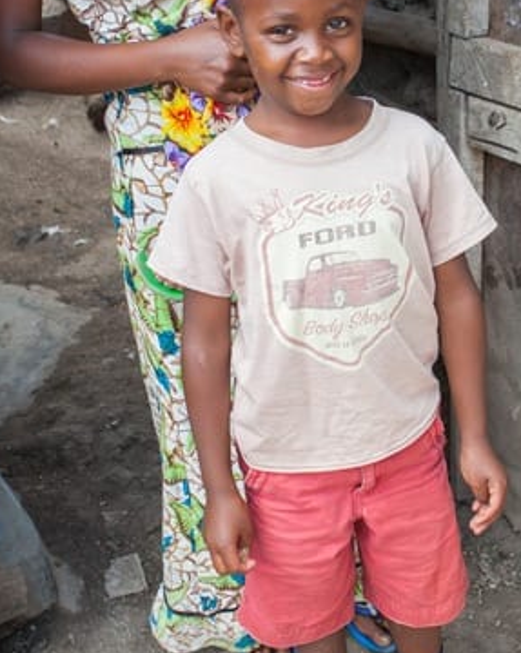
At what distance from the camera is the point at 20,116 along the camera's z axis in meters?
5.88

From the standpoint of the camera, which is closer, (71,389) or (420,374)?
(420,374)

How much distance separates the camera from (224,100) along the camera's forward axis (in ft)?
6.15

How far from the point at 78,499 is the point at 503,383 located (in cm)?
116

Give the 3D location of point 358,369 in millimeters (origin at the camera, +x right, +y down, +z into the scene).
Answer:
(153, 64, 1789)

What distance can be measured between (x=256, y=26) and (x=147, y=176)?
0.54 meters

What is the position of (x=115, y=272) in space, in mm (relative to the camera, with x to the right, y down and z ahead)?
(-571, -215, 4504)

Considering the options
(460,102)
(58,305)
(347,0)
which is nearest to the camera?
(347,0)

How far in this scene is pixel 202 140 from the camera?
6.58ft

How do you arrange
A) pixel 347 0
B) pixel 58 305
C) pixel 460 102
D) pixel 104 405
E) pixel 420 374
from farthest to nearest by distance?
pixel 58 305 → pixel 104 405 → pixel 460 102 → pixel 420 374 → pixel 347 0

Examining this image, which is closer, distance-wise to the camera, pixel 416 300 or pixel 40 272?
pixel 416 300

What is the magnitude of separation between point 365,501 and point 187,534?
0.62m

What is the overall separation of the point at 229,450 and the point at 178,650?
804 millimetres

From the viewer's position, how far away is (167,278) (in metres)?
1.76

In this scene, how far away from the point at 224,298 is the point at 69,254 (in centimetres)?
303

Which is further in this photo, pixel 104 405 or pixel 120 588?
pixel 104 405

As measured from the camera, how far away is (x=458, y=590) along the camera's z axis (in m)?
2.00

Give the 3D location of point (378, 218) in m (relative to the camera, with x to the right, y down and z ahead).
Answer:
(0.18, -0.16, 1.71)

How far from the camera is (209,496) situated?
1.89 meters

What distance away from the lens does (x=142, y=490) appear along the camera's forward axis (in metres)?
3.12

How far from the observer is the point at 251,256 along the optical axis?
5.69 ft

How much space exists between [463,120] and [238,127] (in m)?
0.85

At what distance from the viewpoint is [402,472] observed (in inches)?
75.2
